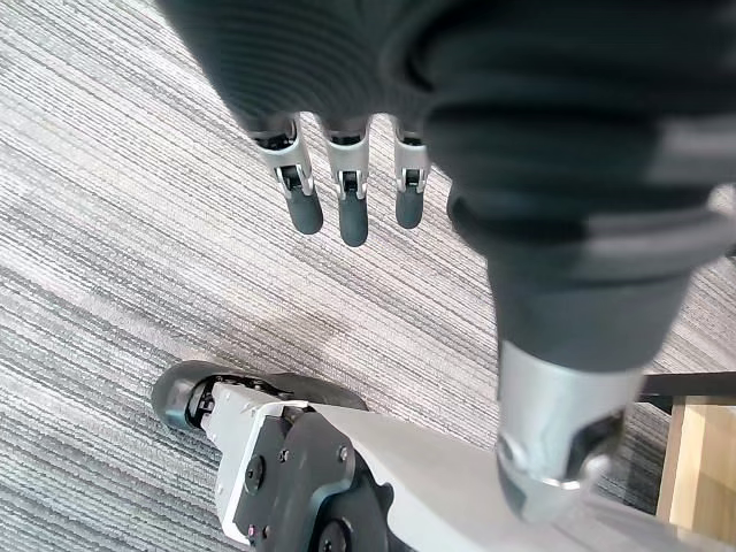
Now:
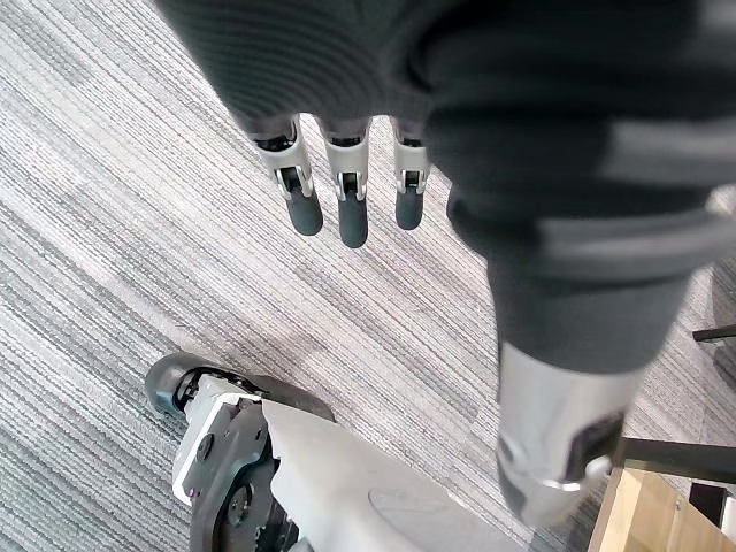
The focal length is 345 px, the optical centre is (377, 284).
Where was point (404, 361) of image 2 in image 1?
[430, 331]
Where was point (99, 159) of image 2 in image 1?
[40, 160]
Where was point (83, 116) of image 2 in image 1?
[11, 113]
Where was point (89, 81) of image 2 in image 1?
[9, 70]
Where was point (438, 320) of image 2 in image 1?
[459, 280]
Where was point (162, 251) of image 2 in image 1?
[137, 255]
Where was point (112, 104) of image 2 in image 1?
[41, 92]
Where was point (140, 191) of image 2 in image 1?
[97, 190]
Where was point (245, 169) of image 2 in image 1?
[212, 144]
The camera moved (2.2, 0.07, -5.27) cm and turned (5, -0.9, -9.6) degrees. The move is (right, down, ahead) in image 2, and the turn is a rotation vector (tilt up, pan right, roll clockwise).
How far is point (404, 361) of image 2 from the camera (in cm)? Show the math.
Same point in image 1: (430, 331)
Lens distortion: small
Corrected for the turn = (430, 331) rotated by (-5, 0.9, 9.6) degrees = (425, 371)
Parallax in x = 425 - 404 = 21 px
Pixels from centre = 425 - 377 = 48 px
Depth = (focal length · move right - pixels from centre · move ahead) / parallax = (345 · 2.2 - 48 · (-5.27)) / 21 = (759 - (-252.96)) / 21 = 1011.96 / 21 = 48.2 cm
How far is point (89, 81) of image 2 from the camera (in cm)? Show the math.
Same point in image 1: (9, 70)
Lens distortion: too large to triangulate
Depth by eye ≈ 44.8 cm
